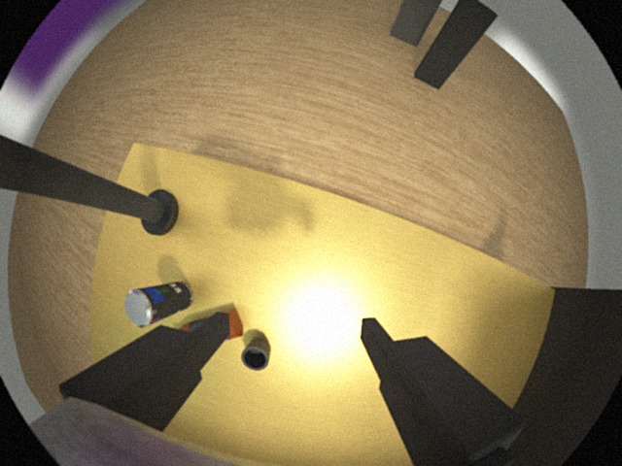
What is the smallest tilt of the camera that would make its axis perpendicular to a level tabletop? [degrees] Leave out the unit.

7

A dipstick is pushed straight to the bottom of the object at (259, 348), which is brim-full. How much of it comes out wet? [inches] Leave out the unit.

1.5

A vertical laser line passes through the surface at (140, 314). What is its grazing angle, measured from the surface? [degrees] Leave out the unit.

90

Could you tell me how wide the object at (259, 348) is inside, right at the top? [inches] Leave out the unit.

1.4

